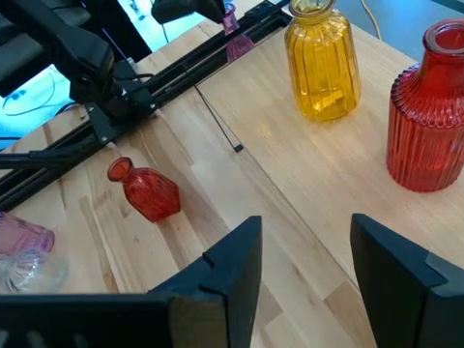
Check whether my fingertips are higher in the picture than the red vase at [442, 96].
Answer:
no
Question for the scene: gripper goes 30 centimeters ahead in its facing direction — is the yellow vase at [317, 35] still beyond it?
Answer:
no
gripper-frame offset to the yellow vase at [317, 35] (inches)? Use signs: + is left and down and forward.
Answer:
(-0.8, -2.8, 6.9)
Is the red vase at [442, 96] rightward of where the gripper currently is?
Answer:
yes
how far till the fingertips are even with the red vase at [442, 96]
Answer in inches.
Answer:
3.6
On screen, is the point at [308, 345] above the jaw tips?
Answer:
no
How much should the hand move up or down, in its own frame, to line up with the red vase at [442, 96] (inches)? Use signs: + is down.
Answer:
-1.3
